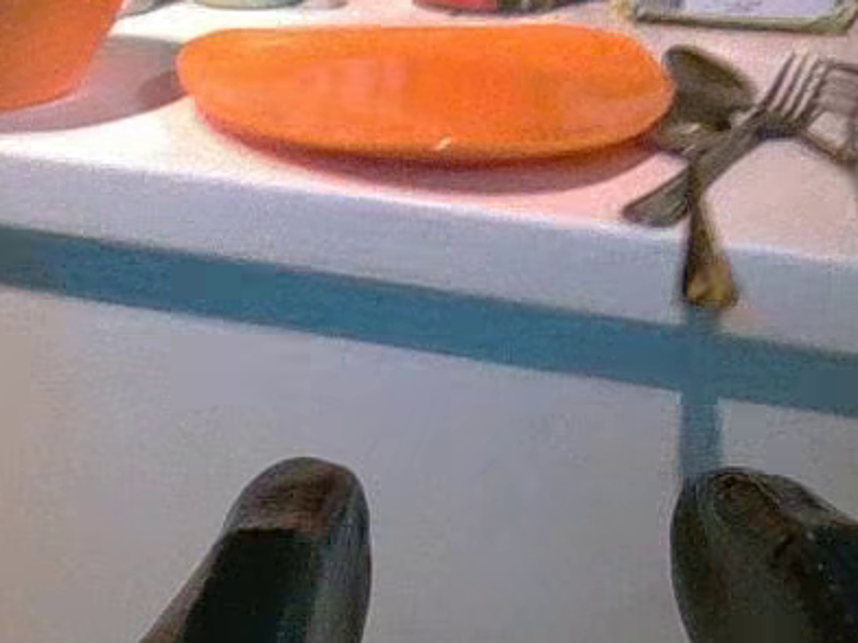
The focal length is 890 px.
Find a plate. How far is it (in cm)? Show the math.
Position in the image: (331, 79)
Opposite edges: (194, 97), (671, 91)
Apparent size = √((671 - 194)² + (97 - 91)²) = 477 px
Actual size ≈ 20.3 cm
Distance = focal length × actual size / apparent size = 890 × 20.3 / 477 = 37.9 cm
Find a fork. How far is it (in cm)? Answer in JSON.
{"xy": [789, 106], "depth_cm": 40.1}
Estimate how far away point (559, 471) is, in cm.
38.5
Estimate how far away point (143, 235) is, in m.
0.352
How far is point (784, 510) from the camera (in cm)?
8.3
